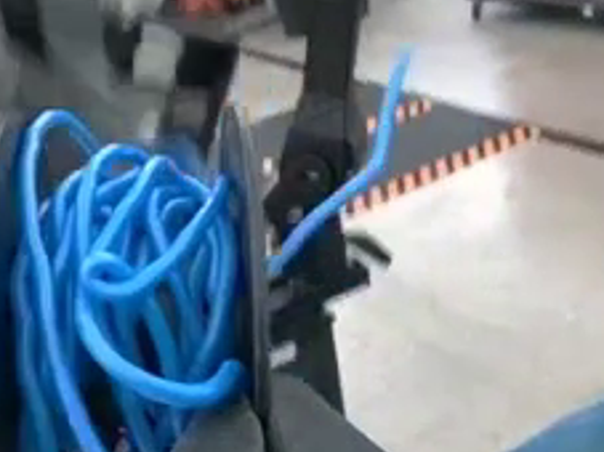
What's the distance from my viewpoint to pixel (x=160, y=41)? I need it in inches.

9.5 inches

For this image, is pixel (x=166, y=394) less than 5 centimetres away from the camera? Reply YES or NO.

NO

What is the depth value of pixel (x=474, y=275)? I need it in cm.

225.5 centimetres

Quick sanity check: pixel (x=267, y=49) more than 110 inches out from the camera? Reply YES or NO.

YES

